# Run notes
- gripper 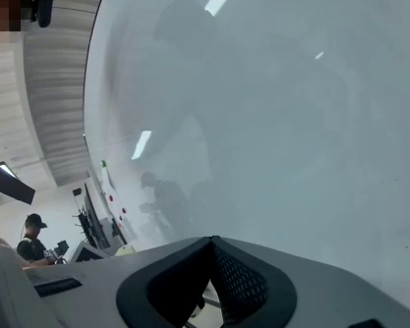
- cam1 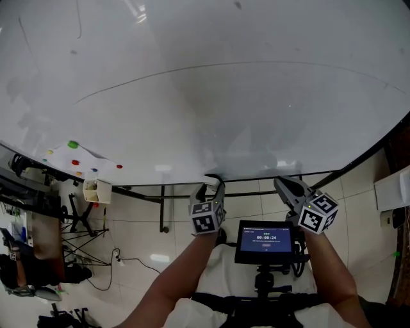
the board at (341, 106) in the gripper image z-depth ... 6.9 centimetres.
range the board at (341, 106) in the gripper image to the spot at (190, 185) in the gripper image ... 17.9 centimetres.
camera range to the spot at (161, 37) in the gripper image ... 15.9 centimetres.
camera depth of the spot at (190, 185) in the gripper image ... 19.7 centimetres.
